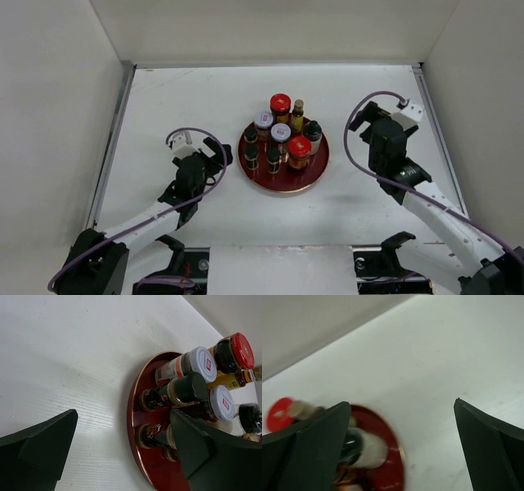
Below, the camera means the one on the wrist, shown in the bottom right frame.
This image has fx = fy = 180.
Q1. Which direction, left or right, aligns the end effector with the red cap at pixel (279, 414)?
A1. left

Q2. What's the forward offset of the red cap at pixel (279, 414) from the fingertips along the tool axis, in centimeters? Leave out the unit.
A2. 7.8

